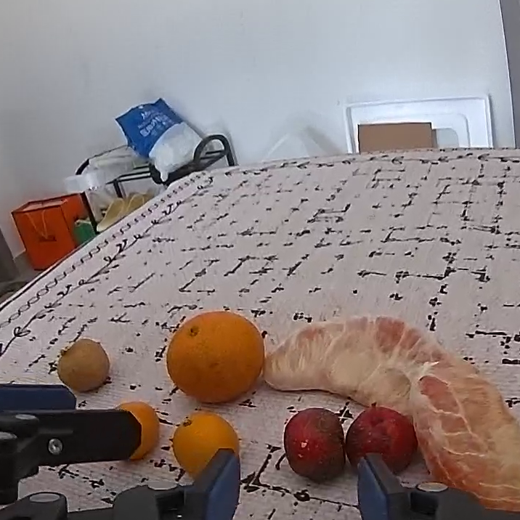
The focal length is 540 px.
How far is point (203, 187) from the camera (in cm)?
51.2
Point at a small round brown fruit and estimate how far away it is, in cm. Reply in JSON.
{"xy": [82, 366], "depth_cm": 25.6}
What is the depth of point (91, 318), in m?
0.325
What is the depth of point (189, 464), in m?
0.194
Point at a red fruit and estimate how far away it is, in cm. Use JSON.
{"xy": [311, 438], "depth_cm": 18.1}
